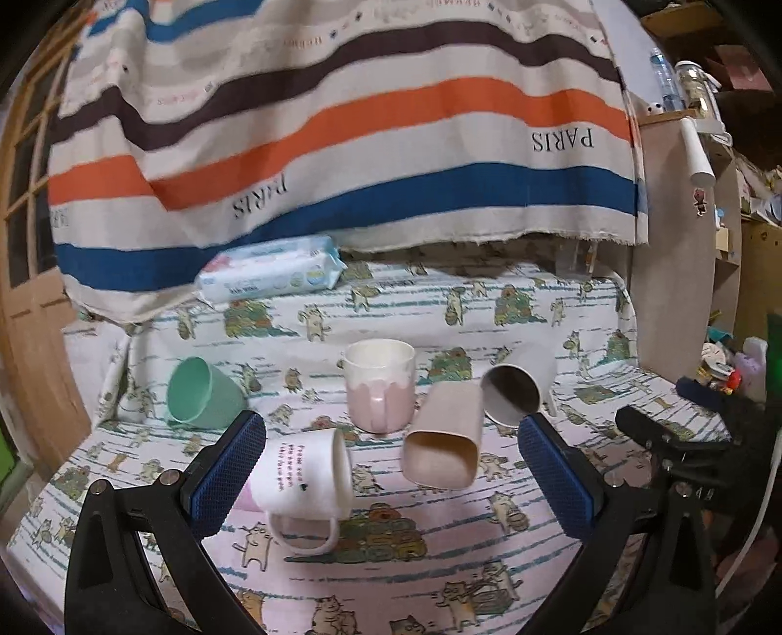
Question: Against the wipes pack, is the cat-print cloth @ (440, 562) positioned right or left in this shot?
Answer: right

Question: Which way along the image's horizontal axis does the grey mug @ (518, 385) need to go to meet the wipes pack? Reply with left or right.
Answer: left

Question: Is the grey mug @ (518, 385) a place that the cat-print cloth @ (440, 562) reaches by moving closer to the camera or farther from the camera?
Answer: farther

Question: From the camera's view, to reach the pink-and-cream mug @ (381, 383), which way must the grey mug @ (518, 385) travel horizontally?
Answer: left

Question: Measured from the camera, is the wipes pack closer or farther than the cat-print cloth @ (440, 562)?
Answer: farther

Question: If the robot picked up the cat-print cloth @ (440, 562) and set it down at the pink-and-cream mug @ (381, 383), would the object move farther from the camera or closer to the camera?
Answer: farther

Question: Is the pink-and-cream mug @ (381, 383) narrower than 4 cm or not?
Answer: nope

